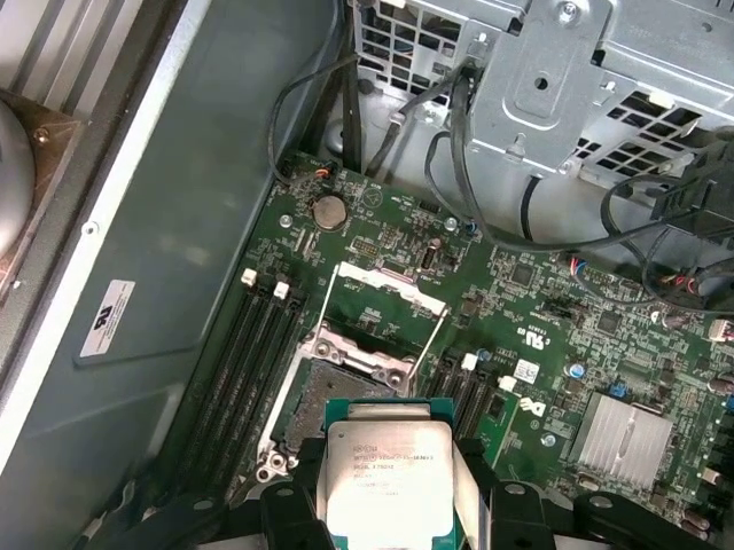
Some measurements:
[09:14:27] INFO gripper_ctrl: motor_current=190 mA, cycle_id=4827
Tell me the distance from the camera to the board at (x=551, y=345).
=> 10.7 inches
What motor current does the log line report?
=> 190 mA
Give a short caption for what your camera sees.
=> A robot gripper holds a processor above an open socket on a green motherboard.
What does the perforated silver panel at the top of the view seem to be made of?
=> Sheet metal
Find which of the surface at (x=266, y=79) and the levers at (x=432, y=337) lies farther from the camera.
=> the levers at (x=432, y=337)
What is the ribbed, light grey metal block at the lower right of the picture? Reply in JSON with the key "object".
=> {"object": "heatsink"}
How far apart are the board at (x=551, y=345) and the levers at (x=432, y=337) in real space, point to point?
=> 2.8 inches
